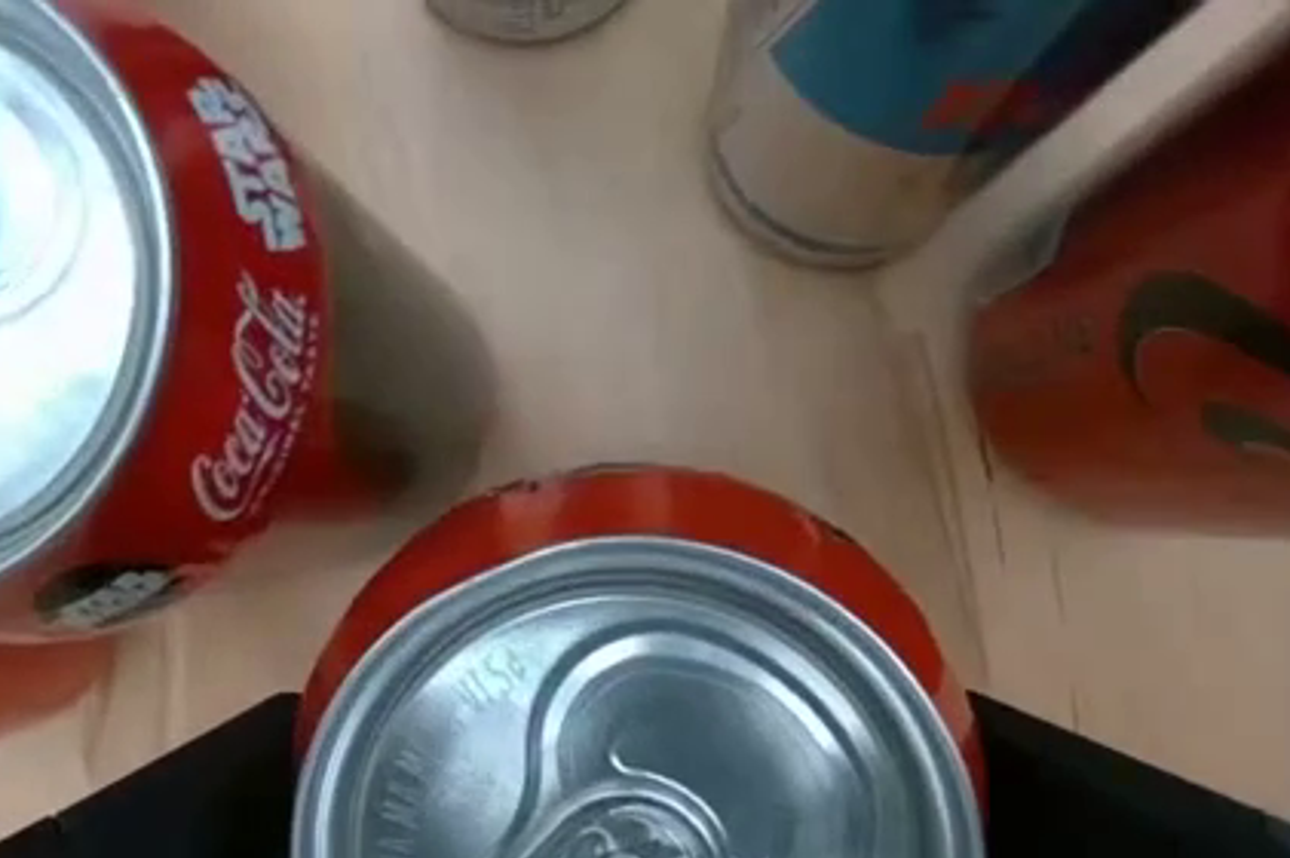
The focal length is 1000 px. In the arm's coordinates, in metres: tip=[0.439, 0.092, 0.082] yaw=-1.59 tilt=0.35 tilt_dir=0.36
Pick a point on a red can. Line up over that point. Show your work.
Red can: pixel (635, 825)
Where the gripper would land: (635, 725)
Error right in the picture ≈ 0.001 m
Error up in the picture ≈ -0.001 m
Picture right, in the arm's axes = (cos(yaw), sin(yaw)) = (cos(-1.59), sin(-1.59)) = (-0.019, -1.000)
Picture up, in the arm's axes = (-sin(yaw), cos(yaw)) = (1.000, -0.019)
Move = error right · picture right + error up · picture up = 0.001 · (-0.019, -1.000) + (-0.001) · (1.000, -0.019) = (-0.001, -0.001) m
Goal = tip + move = (0.439, 0.092) + (-0.001, -0.001) = (0.438, 0.091) m
Distance to move = √((-0.001)² + (-0.001)²) = 0.001 m
Lined up already (within 0.02 m)? 0.001 < 0.02, so yes
